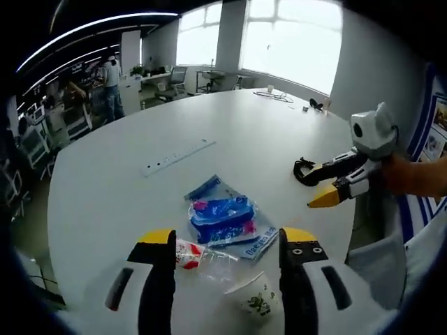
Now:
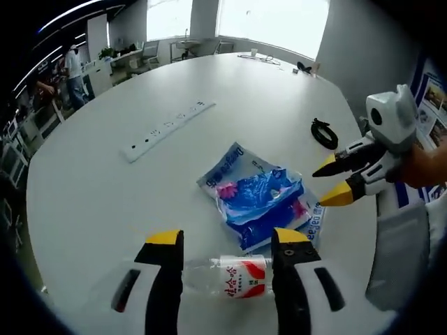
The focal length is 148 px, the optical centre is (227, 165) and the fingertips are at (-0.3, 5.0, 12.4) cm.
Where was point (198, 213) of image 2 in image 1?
[179, 216]
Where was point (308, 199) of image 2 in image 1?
[260, 222]
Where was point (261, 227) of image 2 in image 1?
[214, 231]
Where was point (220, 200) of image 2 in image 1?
[192, 209]
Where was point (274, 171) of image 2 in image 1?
[238, 198]
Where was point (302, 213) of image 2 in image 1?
[251, 231]
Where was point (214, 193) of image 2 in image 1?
[190, 205]
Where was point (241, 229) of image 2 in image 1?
[200, 230]
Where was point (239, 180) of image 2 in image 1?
[211, 200]
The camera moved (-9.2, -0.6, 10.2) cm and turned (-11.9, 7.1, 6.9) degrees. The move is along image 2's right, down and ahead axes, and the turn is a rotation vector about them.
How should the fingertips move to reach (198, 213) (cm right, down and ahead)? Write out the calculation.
In image 1: (179, 216)
Lens distortion: too large to triangulate
Estimated depth ≈ 20.8 cm
Right of the camera ≈ -4.4 cm
Down from the camera ≈ 7.1 cm
Offset = (right, down, depth) − fingertips = (-4.4, 7.1, 20.8) − (-0.3, 5.0, 12.4) = (-4.1, 2.1, 8.4) cm
Between the fingers? no
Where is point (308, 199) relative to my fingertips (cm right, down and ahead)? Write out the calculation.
In image 1: (260, 222)
Lens distortion: too large to triangulate
Estimated depth ≈ 23.0 cm
Right of the camera ≈ 14.3 cm
Down from the camera ≈ 6.0 cm
Offset = (right, down, depth) − fingertips = (14.3, 6.0, 23.0) − (-0.3, 5.0, 12.4) = (14.6, 1.0, 10.6) cm
Between the fingers? no
